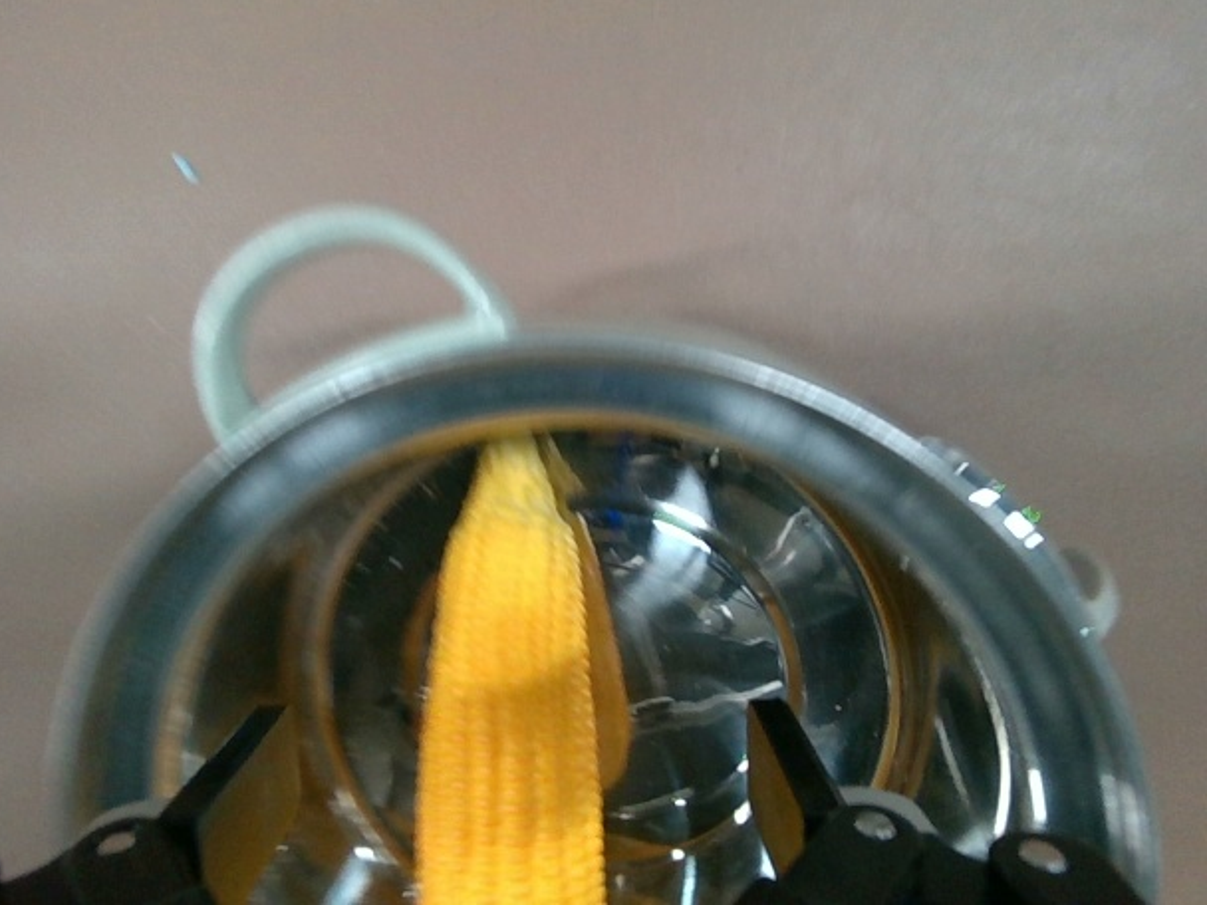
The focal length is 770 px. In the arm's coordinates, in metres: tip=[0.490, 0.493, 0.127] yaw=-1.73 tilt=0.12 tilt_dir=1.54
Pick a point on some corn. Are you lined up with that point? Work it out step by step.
Corn: pixel (513, 745)
Where the gripper would land: (535, 684)
Gap right in the image ≈ -0.005 m
Gap up in the image ≈ -0.012 m
Image right, in the arm's axes = (cos(yaw), sin(yaw)) = (cos(-1.73), sin(-1.73)) = (-0.159, -0.987)
Image up, in the arm's axes = (-sin(yaw), cos(yaw)) = (0.987, -0.159)
Move = gap right × image right + gap up × image up = -0.005 × (-0.159, -0.987) + (-0.012) × (0.987, -0.159) = (-0.011, 0.007) m
Goal = tip + move = (0.490, 0.493) + (-0.011, 0.007) = (0.479, 0.500) m
Distance to move = √((-0.011)² + 0.007²) = 0.013 m
Lined up (within 0.02 m)? 0.013 < 0.02, so yes
